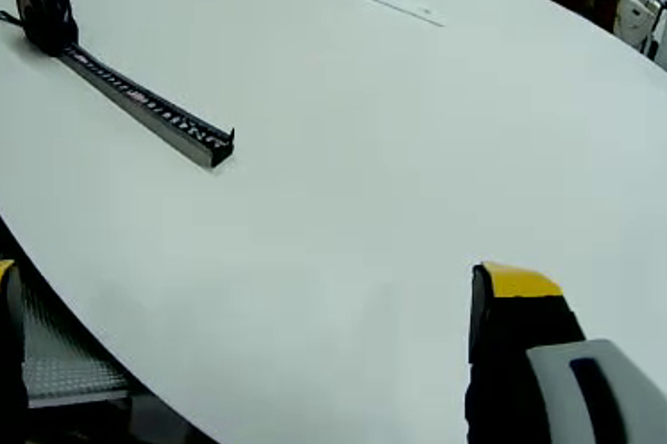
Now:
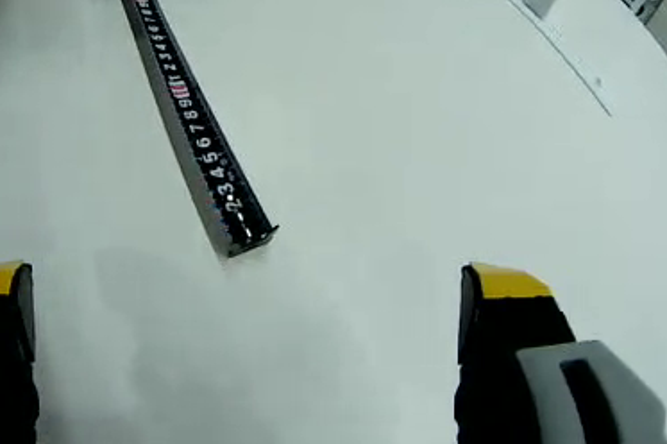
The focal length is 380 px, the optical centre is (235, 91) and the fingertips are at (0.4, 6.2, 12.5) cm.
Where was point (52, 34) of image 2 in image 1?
[25, 99]
